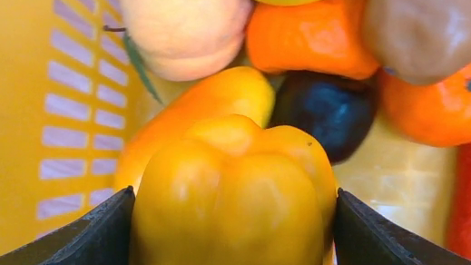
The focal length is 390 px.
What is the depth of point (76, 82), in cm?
19.8
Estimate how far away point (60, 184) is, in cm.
18.6
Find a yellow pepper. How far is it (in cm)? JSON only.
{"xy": [233, 231], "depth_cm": 11.2}
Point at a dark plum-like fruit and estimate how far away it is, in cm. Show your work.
Location: (328, 109)
Edges: (279, 88), (368, 133)
Size in pixels = sqrt((368 - 279)^2 + (133 - 88)^2) = 100 px
Actual size: about 5.8 cm
Distance = focal length * actual size / size in pixels = 390 * 5.8 / 100 = 22.6 cm
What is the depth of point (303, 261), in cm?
11.7
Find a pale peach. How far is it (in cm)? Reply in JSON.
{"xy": [183, 8], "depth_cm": 20.4}
